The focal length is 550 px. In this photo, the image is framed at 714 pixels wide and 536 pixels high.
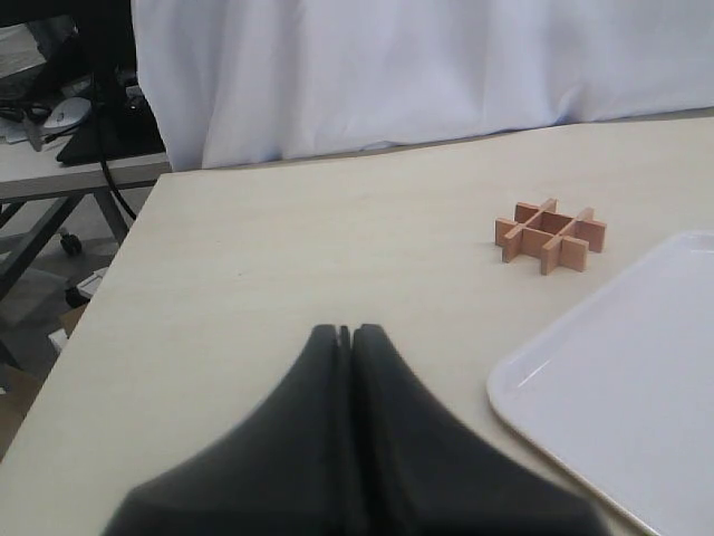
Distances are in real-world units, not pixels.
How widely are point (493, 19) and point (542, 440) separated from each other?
0.47 meters

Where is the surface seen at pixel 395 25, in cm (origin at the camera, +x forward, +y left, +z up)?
(60.0, -4.4, 23.7)

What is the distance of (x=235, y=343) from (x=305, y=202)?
0.21 m

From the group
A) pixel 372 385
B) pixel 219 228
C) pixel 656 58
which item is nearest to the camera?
pixel 372 385

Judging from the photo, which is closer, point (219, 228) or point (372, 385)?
point (372, 385)

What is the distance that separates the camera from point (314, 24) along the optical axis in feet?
1.86

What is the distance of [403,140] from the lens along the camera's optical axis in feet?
2.20

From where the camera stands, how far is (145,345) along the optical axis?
405mm

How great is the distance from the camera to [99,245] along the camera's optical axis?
1.49 metres

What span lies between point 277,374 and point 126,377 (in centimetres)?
10.6

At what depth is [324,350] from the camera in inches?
3.99

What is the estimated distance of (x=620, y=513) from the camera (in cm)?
26.2

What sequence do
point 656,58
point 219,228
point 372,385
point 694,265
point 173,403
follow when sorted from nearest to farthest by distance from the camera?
point 372,385, point 173,403, point 694,265, point 219,228, point 656,58

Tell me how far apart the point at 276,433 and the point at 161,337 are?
0.37 m

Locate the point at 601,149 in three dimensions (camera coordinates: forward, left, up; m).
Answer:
(0.606, -0.271, 0.103)

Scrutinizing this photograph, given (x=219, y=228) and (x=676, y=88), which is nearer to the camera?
(x=219, y=228)

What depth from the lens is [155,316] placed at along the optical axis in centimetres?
43.3

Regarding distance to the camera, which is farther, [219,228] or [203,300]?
[219,228]

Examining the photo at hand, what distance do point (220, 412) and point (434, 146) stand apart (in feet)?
1.38

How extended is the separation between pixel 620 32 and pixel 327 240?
419mm

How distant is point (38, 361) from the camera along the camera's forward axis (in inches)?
44.52

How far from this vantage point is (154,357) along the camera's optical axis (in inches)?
15.49

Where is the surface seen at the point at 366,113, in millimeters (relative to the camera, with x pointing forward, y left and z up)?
(640, -13, 151)
